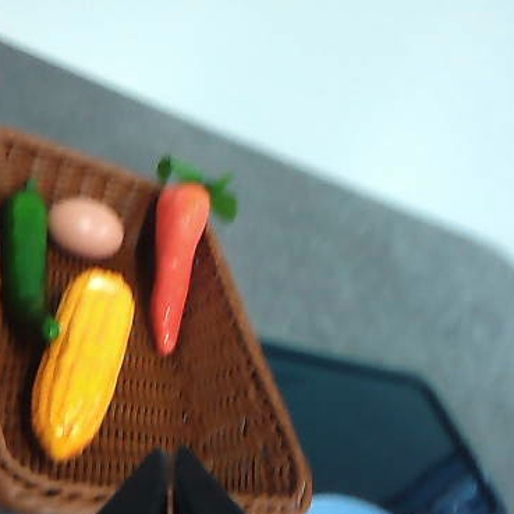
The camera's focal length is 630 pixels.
Q: How far must the end effector move forward until its tips are level with the green pepper?
(A) 12.9 inches
(B) 37.0 inches
(C) 26.1 inches
(D) 18.3 inches
A: A
Q: How much left-right adjustment before the fingers are lined up with the basket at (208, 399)?
(A) 1.0 inches left
(B) 1.0 inches right
A: B
Q: Tell me whether the green pepper sits left of the fingers.
(A) No
(B) Yes
A: B
Q: Test item: indicate whether the carrot at (185, 201) is located left or right of the gripper.
(A) right
(B) left
A: A
Q: How far away does the carrot at (185, 201) sit from the point where this was shot?
(A) 19.2 inches
(B) 11.2 inches
(C) 32.7 inches
(D) 6.6 inches
A: A
Q: Going 4 inches along the direction the fingers point: short of the basket still?
(A) Yes
(B) No
A: A
Q: In this picture, how far from the camera is the corn?
(A) 9.4 inches
(B) 13.7 inches
(C) 4.4 inches
(D) 6.4 inches
A: B
